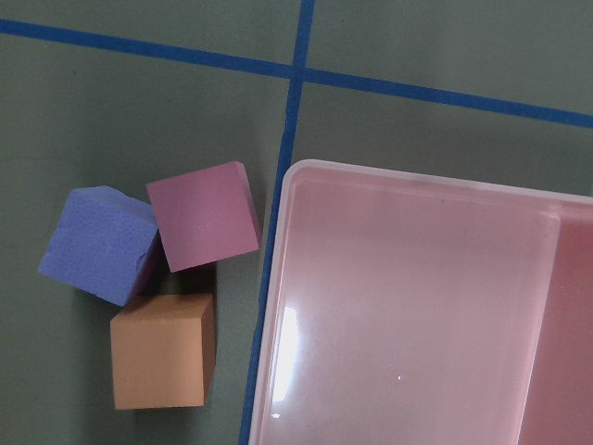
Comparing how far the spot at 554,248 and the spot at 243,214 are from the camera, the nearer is the spot at 243,214.
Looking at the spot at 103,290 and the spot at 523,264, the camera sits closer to the spot at 103,290.
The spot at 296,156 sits 33.4 centimetres from the camera.
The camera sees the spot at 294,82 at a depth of 32.8 centimetres.
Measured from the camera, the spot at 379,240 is 34.4 centimetres away.
